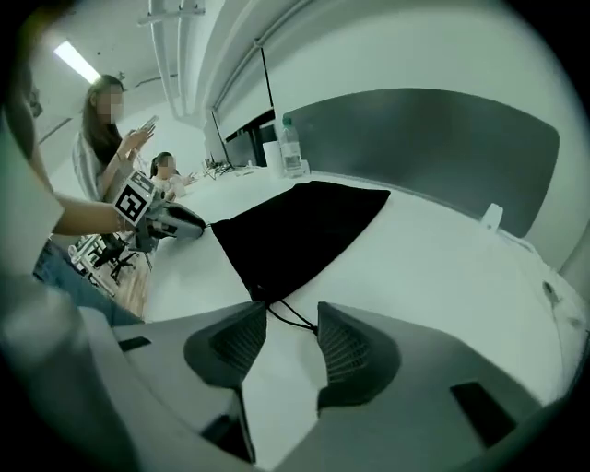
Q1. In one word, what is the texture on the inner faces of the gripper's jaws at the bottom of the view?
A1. Ridged

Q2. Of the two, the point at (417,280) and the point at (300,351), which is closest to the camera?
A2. The point at (300,351).

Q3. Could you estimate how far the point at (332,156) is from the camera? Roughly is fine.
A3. 42 cm.

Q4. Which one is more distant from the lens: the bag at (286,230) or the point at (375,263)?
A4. The bag at (286,230).

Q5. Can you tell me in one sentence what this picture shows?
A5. A gripper's jaws reach toward a black drawstring bag lying on a white table, while another gripper holds it on the left and people are in the background of an office-like room.

